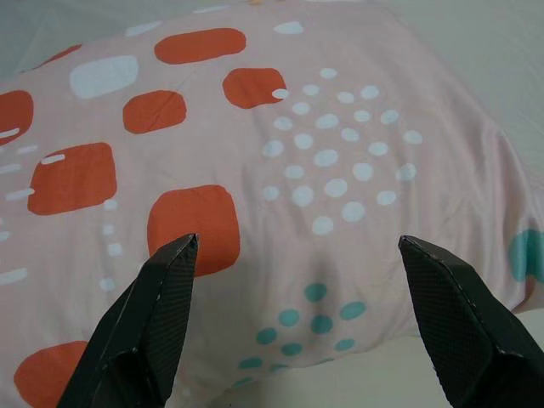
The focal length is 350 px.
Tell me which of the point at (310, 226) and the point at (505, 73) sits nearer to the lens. the point at (310, 226)
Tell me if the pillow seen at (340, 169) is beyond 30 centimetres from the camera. no
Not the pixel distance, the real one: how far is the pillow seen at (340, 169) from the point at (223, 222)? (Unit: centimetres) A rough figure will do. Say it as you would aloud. eight centimetres
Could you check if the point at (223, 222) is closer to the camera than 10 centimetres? no
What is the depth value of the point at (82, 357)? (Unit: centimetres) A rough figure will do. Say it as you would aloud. six centimetres
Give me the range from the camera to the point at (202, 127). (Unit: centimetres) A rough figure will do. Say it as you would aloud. twenty-three centimetres
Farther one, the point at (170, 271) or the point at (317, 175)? the point at (317, 175)
